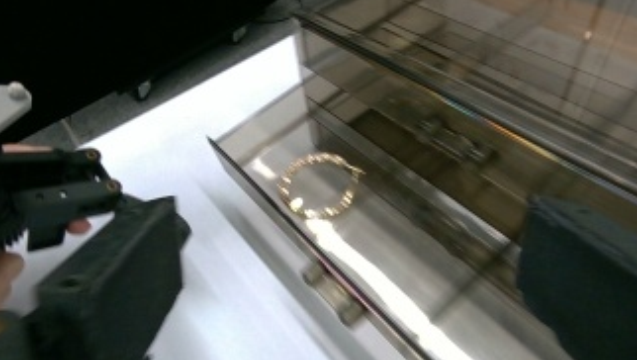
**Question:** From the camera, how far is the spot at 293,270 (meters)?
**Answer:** Maybe 0.254 m.

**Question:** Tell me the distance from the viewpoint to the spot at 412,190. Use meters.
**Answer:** 0.238 m or so.

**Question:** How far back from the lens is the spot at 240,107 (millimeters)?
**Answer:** The spot at 240,107 sits about 364 mm away.

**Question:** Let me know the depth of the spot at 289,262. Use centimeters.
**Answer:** Close to 25.8 cm.

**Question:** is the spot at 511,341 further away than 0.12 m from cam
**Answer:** Yes

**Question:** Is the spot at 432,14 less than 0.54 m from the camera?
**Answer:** Yes

